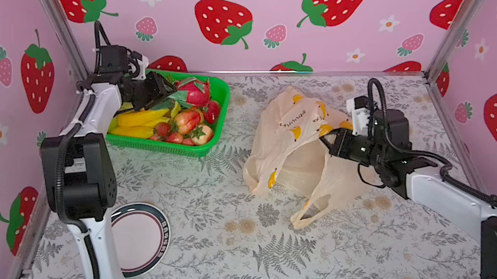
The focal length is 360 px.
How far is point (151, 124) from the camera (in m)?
1.010
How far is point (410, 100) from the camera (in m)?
1.172
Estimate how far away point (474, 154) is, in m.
1.078
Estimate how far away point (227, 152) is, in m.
1.048
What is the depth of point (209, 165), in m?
1.018
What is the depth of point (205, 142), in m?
0.961
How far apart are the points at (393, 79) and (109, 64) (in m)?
0.915
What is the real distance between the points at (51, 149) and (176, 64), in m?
0.719
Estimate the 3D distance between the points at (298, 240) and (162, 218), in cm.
33.7
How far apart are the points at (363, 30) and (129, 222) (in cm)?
88.7
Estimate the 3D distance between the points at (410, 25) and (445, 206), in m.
0.731
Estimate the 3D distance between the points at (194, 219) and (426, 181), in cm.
54.9
